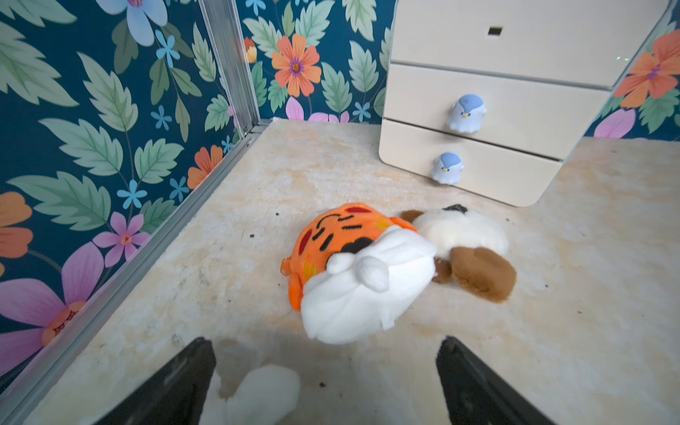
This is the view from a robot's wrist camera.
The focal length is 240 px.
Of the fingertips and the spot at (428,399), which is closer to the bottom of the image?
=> the spot at (428,399)
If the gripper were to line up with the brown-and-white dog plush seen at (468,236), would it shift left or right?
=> right
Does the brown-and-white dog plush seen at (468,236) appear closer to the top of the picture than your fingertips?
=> yes
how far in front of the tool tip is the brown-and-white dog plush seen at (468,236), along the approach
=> roughly 9.4 cm
